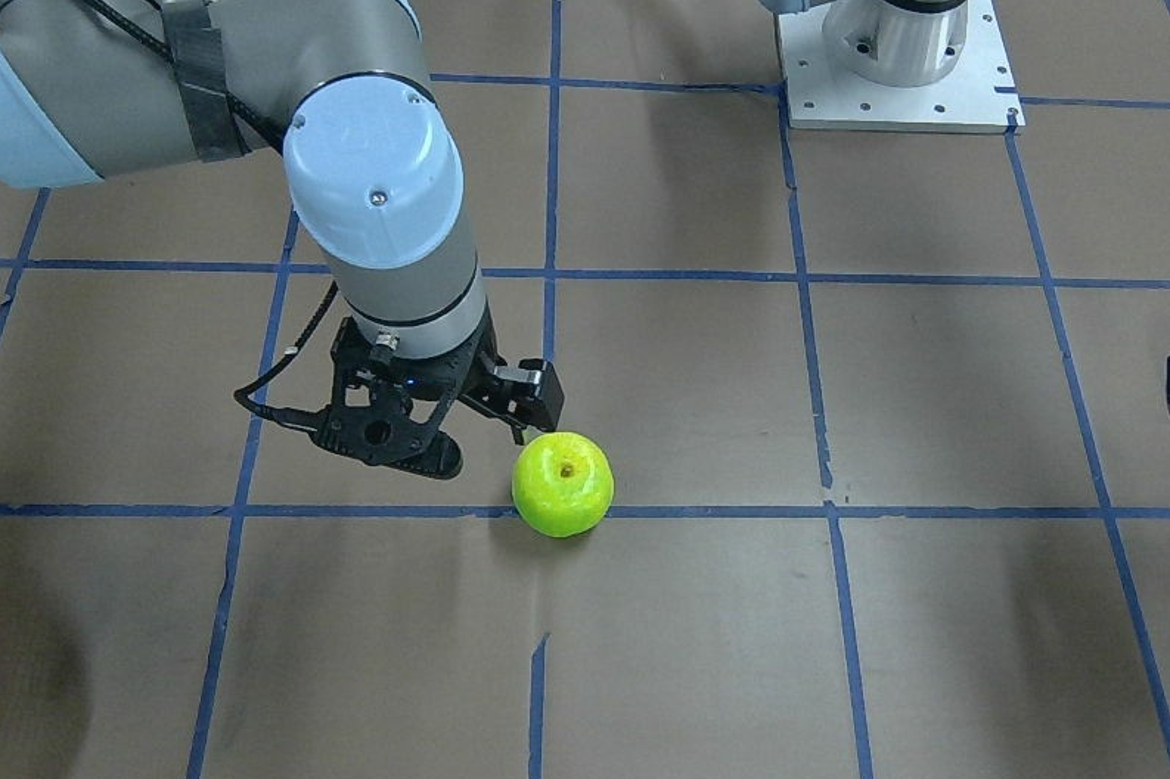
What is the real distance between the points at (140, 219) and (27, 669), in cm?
42.3
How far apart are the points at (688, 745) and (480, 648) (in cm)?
17.5
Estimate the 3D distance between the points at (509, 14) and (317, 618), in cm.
68.8
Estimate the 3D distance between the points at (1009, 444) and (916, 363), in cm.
10.7
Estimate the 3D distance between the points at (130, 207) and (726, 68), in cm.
61.8
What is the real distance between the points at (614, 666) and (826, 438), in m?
0.271
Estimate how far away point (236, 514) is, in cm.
83.7
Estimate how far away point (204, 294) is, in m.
0.943
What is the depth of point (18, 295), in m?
0.935
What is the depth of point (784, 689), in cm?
79.0
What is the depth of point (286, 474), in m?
0.861
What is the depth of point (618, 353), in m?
0.932
